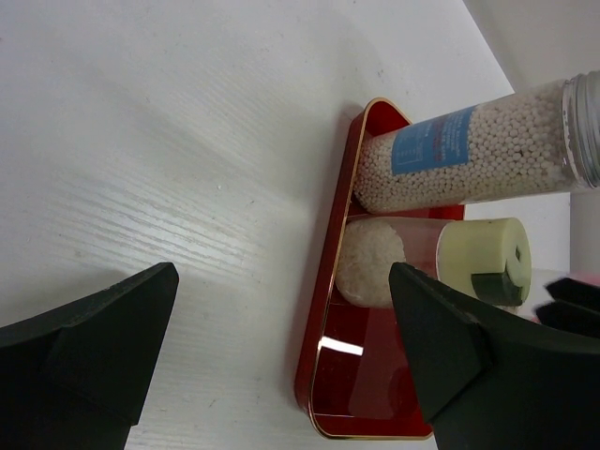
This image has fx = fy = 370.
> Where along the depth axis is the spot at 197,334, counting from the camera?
approx. 18.7 centimeters
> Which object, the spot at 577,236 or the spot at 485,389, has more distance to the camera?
the spot at 577,236
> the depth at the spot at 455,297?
approx. 9.9 centimeters
